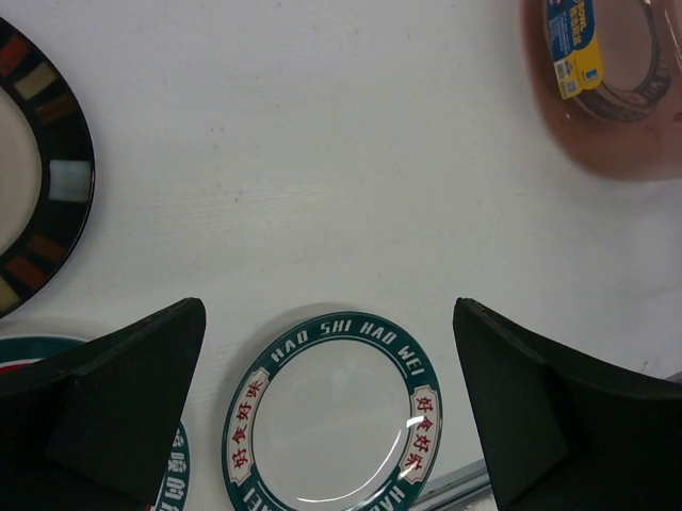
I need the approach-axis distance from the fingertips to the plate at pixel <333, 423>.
3.5 centimetres
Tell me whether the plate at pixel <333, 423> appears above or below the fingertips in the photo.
below
